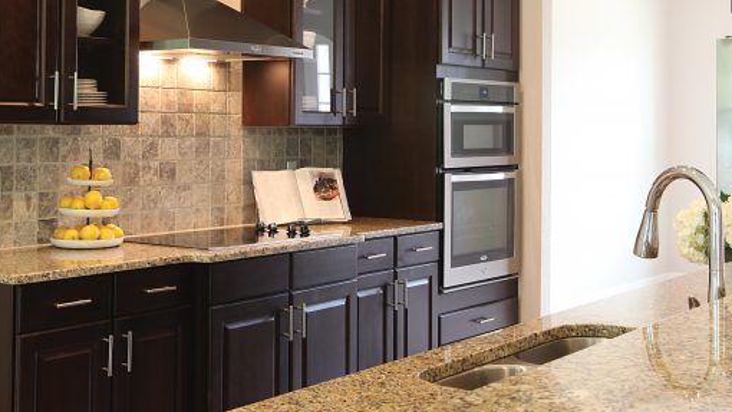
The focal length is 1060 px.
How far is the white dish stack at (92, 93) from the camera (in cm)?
370.3
